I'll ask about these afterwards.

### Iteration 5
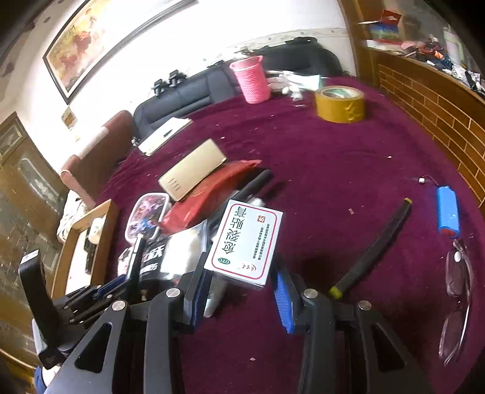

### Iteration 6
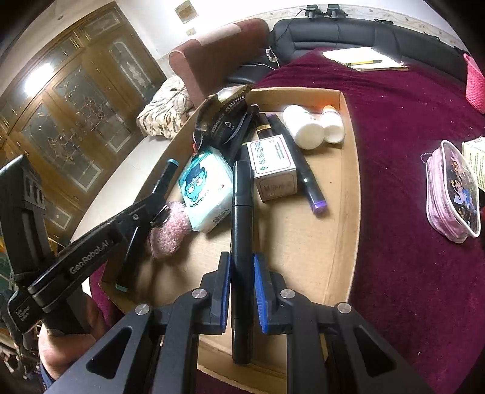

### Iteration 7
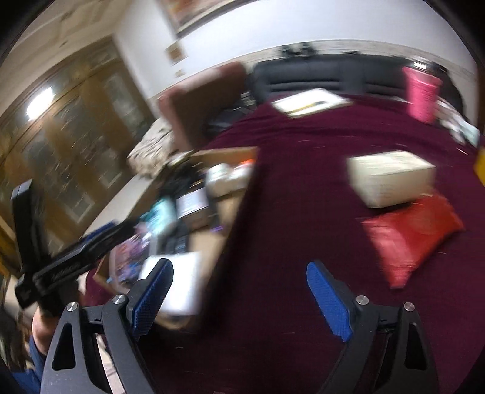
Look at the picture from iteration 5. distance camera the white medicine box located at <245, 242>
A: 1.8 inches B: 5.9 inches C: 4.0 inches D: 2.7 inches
C
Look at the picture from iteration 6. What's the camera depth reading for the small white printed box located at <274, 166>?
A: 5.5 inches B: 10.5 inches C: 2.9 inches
A

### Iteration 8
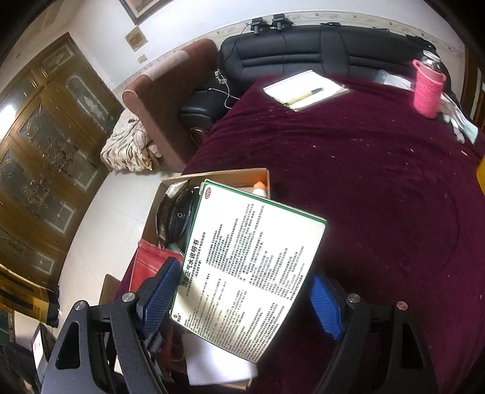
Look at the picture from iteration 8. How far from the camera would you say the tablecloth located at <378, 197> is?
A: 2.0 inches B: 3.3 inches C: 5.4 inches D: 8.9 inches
D
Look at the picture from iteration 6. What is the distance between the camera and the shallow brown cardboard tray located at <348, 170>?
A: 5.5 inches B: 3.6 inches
A
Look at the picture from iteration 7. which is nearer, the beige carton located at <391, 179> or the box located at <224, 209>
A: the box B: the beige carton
B
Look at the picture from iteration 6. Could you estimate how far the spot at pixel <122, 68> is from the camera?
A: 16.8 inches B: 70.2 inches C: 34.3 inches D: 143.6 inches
B
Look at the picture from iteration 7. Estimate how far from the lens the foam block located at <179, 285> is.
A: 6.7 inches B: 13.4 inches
A
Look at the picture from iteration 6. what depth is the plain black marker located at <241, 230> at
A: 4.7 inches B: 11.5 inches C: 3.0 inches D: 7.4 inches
A
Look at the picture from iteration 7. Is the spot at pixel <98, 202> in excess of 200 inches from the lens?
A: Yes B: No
B
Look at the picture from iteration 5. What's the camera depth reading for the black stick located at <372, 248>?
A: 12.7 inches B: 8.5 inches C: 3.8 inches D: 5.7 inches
D
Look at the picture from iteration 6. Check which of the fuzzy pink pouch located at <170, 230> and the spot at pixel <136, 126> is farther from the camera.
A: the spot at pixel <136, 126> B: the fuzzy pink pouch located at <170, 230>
A
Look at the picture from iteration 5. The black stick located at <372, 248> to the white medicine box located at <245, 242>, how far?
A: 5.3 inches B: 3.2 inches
A
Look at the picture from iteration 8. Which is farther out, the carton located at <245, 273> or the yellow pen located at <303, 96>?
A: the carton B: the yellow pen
B
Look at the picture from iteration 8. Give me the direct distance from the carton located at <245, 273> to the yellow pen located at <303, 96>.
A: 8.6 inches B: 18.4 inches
B
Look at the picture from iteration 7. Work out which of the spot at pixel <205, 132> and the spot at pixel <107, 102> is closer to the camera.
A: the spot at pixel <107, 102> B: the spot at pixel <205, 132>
B
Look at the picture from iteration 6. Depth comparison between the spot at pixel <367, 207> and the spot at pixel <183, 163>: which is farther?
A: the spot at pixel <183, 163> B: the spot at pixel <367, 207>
A
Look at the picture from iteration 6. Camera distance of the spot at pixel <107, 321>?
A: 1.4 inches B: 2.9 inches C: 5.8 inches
C
